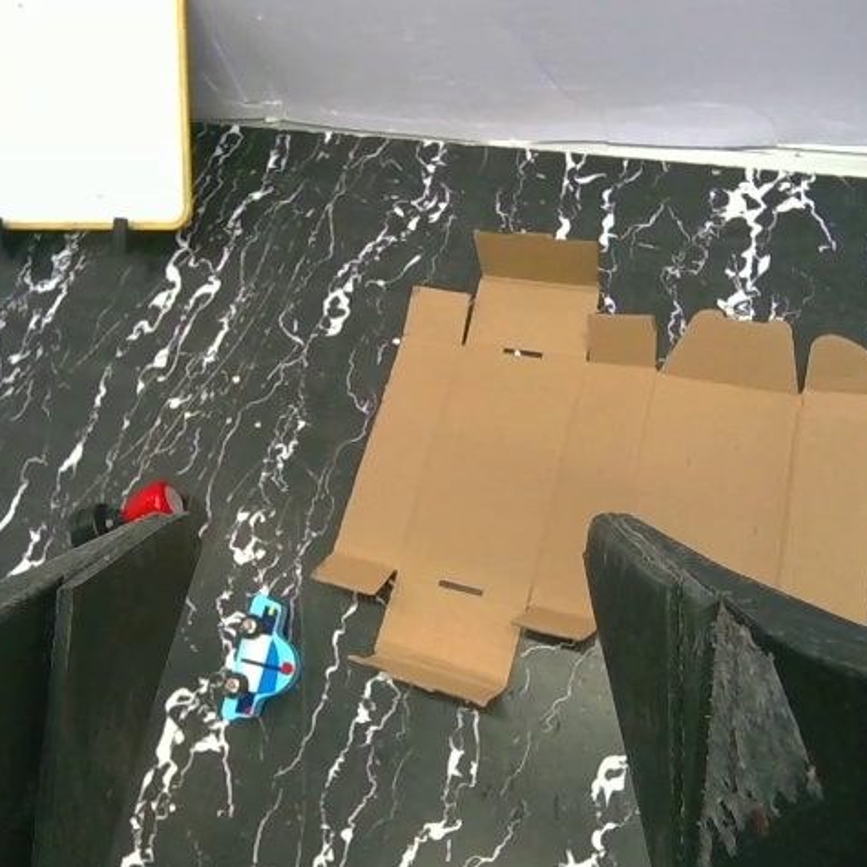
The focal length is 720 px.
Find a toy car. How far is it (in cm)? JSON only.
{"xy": [265, 670], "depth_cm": 46.7}
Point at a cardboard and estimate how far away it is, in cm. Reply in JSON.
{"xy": [528, 418], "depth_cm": 50.4}
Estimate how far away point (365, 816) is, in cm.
43.6
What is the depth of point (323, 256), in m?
0.607
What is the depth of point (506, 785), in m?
0.422
